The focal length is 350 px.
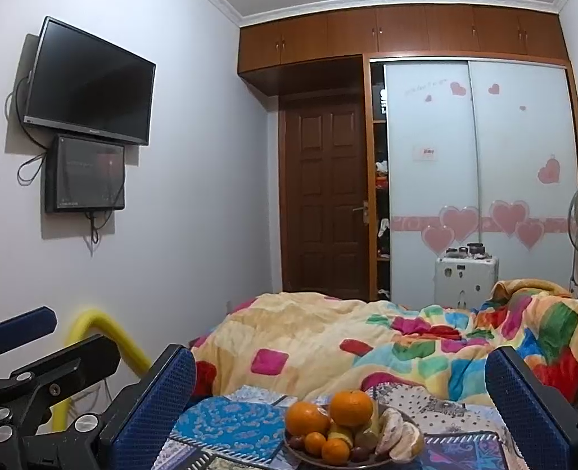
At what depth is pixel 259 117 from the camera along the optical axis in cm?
301.4

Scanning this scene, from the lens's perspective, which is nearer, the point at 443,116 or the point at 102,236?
the point at 102,236

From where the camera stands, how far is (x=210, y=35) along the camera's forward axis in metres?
2.176

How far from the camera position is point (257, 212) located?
2999mm

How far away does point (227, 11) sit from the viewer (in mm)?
2308

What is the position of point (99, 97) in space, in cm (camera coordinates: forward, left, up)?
(125.7, 83.4, 59.2)

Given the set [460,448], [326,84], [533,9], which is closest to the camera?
[460,448]

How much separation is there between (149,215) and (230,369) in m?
1.111

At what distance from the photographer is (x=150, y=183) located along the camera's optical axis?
173.3 centimetres

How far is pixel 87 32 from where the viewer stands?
111.9 centimetres

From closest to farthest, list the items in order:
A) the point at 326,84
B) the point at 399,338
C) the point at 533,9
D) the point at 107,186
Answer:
the point at 399,338
the point at 107,186
the point at 533,9
the point at 326,84

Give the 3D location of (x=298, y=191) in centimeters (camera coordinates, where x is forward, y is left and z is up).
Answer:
(311.8, -8.4, 38.8)

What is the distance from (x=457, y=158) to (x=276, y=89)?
1.714m

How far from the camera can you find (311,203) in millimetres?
3080

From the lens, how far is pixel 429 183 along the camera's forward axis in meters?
2.168

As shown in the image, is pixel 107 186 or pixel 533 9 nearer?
pixel 107 186

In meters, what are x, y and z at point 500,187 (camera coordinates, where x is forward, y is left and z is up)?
(1.970, -1.374, 0.331)

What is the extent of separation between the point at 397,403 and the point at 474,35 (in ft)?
8.113

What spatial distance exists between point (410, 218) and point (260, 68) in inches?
64.00

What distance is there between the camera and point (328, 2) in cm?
226.2

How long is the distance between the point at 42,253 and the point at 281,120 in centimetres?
250.3

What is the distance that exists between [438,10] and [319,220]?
2029 mm

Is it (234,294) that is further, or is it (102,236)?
(234,294)
